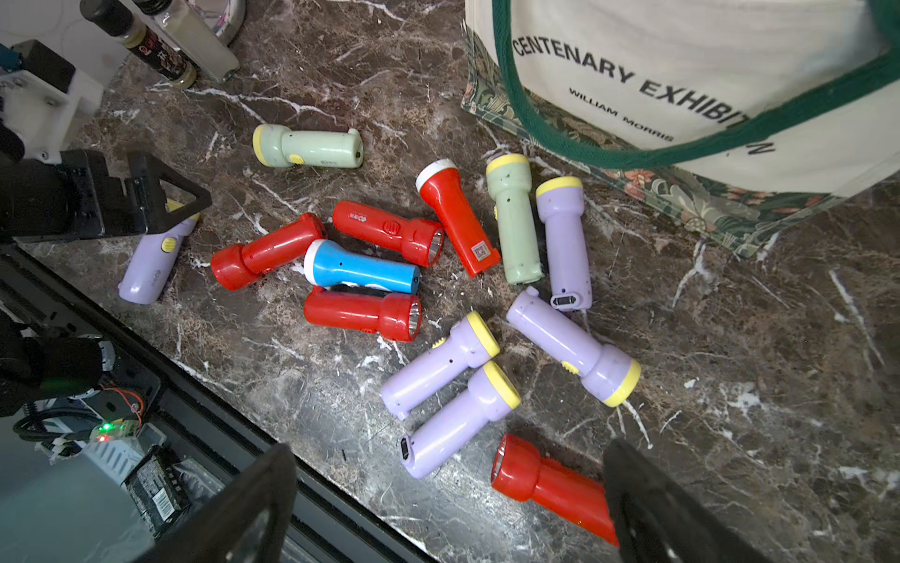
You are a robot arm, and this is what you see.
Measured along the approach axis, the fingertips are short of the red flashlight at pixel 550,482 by 106 mm.
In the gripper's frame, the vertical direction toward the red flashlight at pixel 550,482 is down.
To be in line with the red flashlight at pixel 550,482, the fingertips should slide 85 mm to the right.
